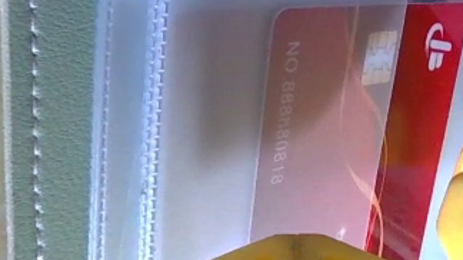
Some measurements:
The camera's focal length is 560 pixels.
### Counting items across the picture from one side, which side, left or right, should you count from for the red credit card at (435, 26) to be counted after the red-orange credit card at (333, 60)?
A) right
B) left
B

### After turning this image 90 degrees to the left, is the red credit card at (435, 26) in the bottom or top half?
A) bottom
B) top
B

